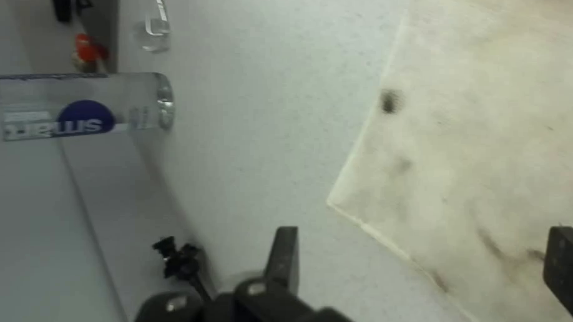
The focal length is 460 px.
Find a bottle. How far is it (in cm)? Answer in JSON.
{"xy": [3, 108], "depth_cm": 48.7}
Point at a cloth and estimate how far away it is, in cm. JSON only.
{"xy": [547, 123], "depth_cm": 20.8}
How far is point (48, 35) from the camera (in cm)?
101.9
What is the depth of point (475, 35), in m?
0.230
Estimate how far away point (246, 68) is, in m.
0.424
